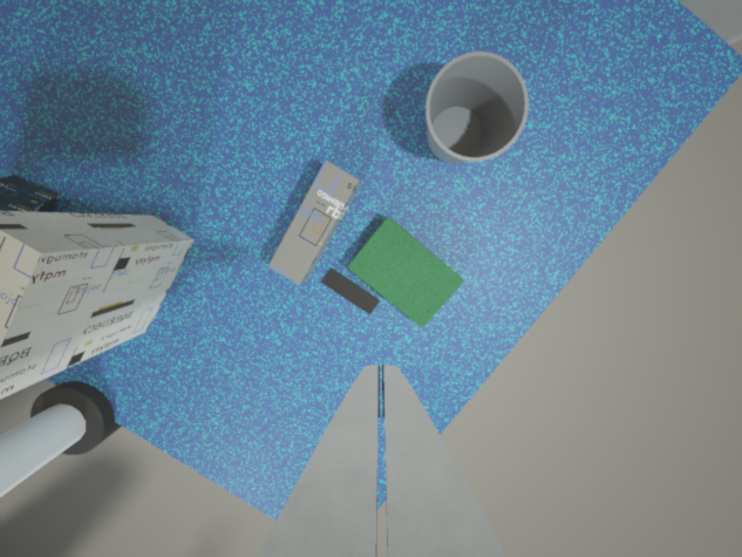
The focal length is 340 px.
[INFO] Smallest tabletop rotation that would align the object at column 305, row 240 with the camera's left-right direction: 59 deg
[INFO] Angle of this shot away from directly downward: 10 deg
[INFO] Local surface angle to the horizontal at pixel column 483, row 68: 81 deg
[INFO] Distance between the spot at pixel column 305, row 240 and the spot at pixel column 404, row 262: 10.5 cm
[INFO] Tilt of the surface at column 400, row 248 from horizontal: 0 deg
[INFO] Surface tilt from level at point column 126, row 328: 90 deg
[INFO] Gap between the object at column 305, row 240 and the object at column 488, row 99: 7.6 cm
